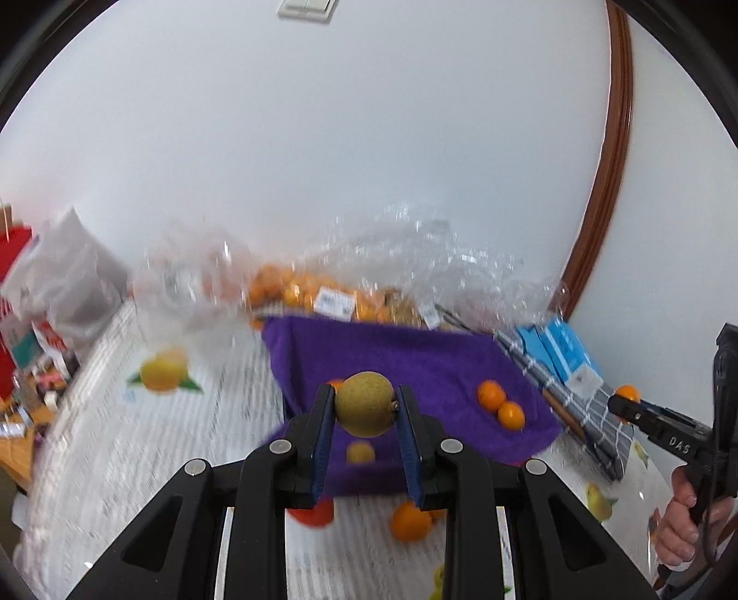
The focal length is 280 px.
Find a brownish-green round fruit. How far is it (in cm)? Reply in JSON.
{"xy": [365, 404], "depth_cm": 10.8}
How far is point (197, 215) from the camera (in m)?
0.392
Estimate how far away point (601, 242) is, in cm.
54.8
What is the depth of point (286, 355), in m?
0.278
